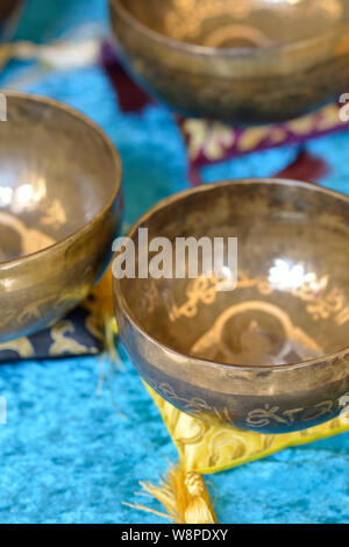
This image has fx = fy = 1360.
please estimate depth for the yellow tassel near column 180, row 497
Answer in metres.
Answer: Around 0.716m.
